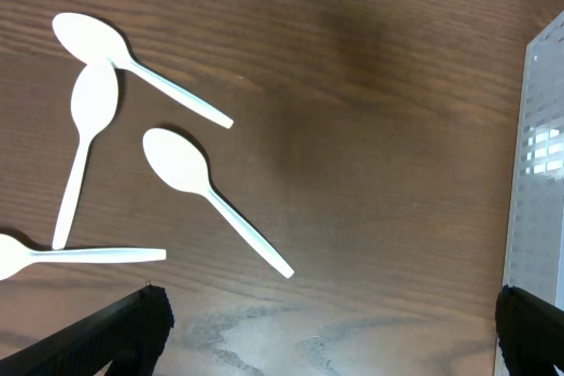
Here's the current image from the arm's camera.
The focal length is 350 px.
Operator check: the white spoon located at <177, 159> left or right of TCP?
Answer:
left
Lateral offset direction of the white plastic utensil located at <9, 256> relative to the TCP: left or right?
Answer:
left
What is the depth gap between the gripper fingertips and the white spoon located at <177, 159>, along the approach direction only in cm?
Answer:
20.5 cm
How far away along the pointing direction is the white plastic utensil located at <9, 256> from the gripper fingertips in cm?
Answer:
15.2 cm
